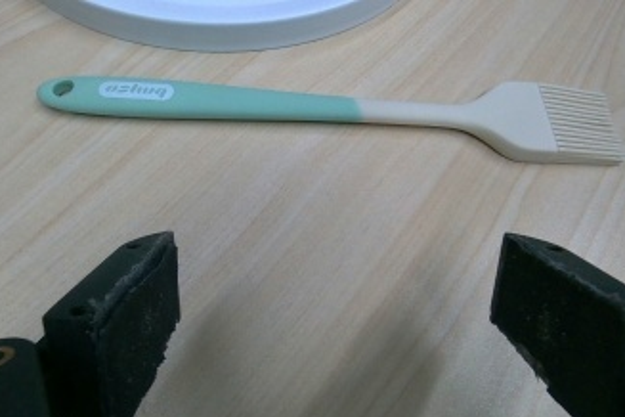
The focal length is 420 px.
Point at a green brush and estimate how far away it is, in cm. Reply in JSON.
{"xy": [325, 106], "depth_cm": 14.2}
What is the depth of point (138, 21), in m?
0.149
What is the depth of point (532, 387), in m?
0.114
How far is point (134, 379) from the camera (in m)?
0.071
